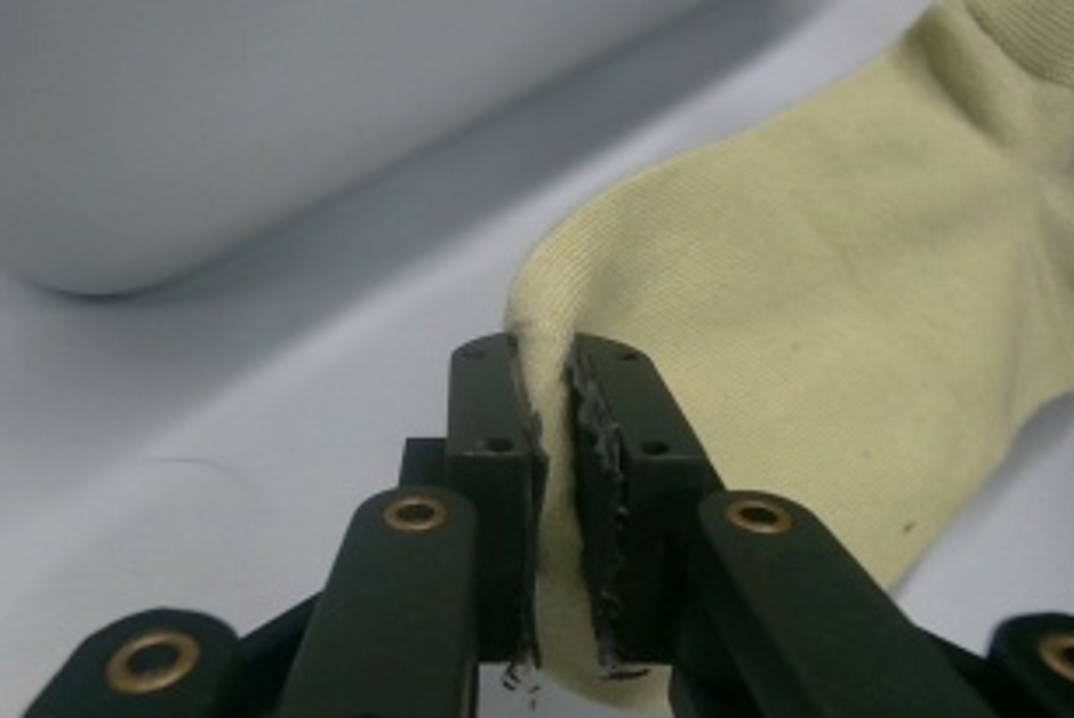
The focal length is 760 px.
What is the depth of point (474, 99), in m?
0.197
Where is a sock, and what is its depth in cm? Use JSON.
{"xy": [876, 271], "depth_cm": 14.4}
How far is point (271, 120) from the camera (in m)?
0.151
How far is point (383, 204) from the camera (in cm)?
19.2
